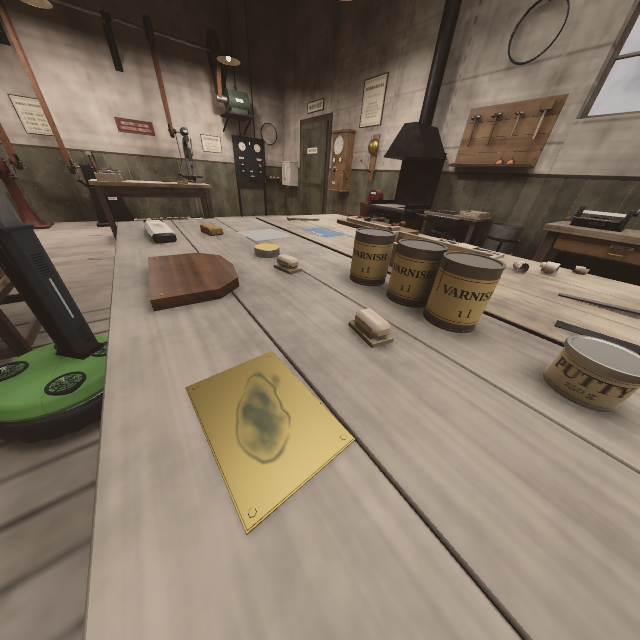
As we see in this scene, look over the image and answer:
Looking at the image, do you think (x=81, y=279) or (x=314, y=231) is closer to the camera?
(x=314, y=231)

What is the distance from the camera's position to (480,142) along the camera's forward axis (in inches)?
115.09

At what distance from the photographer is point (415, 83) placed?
335.7 centimetres

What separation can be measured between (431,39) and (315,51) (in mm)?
2838

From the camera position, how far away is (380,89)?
12.402 feet

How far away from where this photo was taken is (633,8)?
194.3 centimetres

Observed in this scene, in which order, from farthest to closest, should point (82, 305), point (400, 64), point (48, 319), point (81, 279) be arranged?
point (400, 64) > point (81, 279) > point (82, 305) > point (48, 319)

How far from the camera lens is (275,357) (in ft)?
1.190

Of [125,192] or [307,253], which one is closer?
[307,253]

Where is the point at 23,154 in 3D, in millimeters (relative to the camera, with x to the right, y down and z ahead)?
(-5292, -2954, 4068)

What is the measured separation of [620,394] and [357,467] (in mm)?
358

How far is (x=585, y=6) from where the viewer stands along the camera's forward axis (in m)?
2.082

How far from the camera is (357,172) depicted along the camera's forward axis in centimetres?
460.9

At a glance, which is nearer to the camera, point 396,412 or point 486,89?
point 396,412

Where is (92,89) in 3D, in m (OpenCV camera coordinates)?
(-4.172, -4.227, 4.179)

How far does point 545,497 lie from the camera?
8.72 inches

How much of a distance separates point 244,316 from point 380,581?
0.410 metres

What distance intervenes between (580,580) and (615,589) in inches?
0.93

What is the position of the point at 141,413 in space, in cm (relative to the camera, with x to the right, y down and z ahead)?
(-21.2, 11.1, 27.1)

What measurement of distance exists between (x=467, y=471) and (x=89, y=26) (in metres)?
7.503

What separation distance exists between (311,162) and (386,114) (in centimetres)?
223.7

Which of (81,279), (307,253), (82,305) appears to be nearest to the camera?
(307,253)

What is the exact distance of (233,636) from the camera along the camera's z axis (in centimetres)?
14.5
